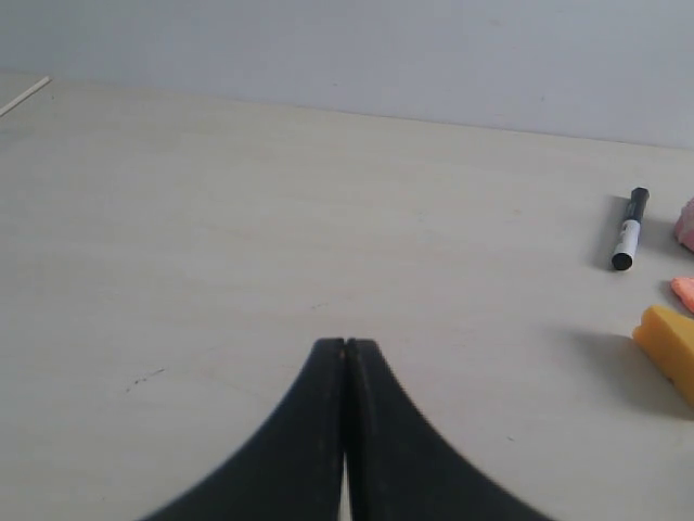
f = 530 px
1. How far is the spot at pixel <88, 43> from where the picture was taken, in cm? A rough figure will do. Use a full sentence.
The spot at pixel <88, 43> has a depth from the camera of 64 cm.
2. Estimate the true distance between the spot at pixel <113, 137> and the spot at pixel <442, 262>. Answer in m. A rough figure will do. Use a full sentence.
The 3D distance between the spot at pixel <113, 137> and the spot at pixel <442, 262> comes to 0.36 m.
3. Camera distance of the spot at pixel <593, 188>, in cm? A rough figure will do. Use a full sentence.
The camera is separated from the spot at pixel <593, 188> by 56 cm.
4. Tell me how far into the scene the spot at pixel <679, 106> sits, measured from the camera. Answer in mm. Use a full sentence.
The spot at pixel <679, 106> sits 647 mm from the camera.
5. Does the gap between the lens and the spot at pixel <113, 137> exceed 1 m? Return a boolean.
False
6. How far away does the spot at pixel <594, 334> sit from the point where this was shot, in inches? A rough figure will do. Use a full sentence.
In camera coordinates, the spot at pixel <594, 334> has a depth of 15 in.
